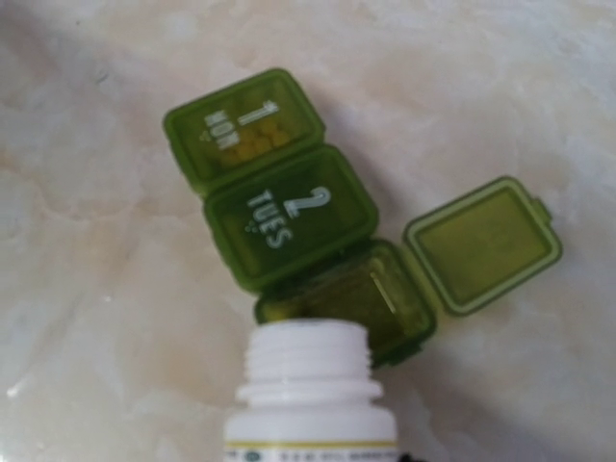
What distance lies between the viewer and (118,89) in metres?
0.170

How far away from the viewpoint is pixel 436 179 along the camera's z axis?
0.156m

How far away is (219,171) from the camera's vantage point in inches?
5.04

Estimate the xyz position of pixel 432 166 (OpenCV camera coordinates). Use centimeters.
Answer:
(4.2, -2.1, 15.7)

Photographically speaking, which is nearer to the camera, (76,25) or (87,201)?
(87,201)

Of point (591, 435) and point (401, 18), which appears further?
point (401, 18)

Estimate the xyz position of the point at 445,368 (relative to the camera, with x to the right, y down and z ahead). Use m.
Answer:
(0.040, 0.039, 0.133)

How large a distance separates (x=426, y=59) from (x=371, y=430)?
14.1 centimetres

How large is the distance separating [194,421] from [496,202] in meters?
0.103

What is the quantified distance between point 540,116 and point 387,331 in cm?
10.6

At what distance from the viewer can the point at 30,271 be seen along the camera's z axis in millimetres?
143

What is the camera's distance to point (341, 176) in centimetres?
12.7

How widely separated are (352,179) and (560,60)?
0.117m

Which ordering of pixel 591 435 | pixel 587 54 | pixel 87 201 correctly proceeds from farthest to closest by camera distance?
pixel 587 54 → pixel 87 201 → pixel 591 435

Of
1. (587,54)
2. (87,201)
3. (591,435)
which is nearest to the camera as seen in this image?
(591,435)

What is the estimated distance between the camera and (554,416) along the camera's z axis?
0.127m

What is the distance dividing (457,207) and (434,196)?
2.3 cm

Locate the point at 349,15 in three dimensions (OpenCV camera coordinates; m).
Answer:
(0.018, -0.085, 0.184)

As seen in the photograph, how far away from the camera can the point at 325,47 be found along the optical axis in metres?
0.177

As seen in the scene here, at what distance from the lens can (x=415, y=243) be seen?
0.126 m

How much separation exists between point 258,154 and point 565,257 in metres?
0.101

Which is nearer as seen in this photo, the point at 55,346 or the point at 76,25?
the point at 55,346

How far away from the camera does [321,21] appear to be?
0.597 feet
